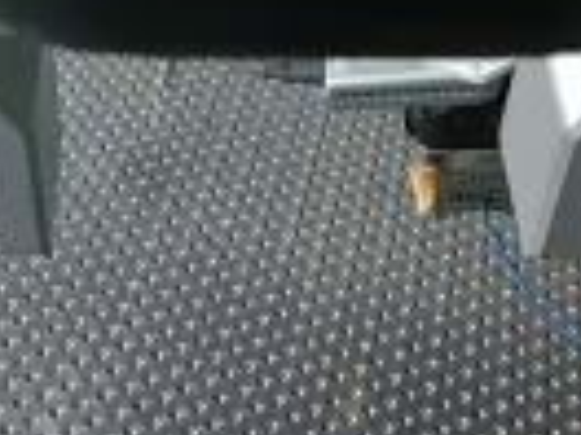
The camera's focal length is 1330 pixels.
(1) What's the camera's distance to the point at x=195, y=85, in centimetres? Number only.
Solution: 96.5
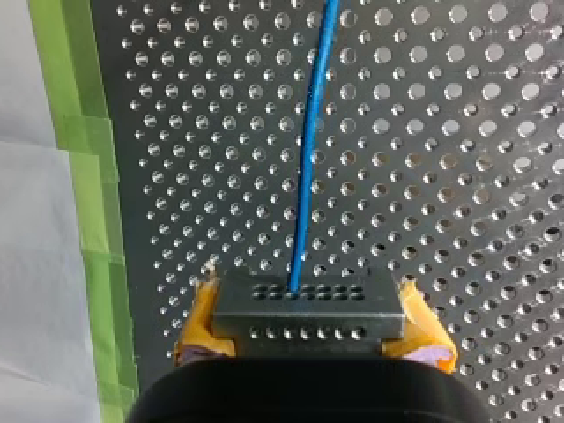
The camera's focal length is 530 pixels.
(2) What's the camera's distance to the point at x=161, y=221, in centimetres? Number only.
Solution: 39.6
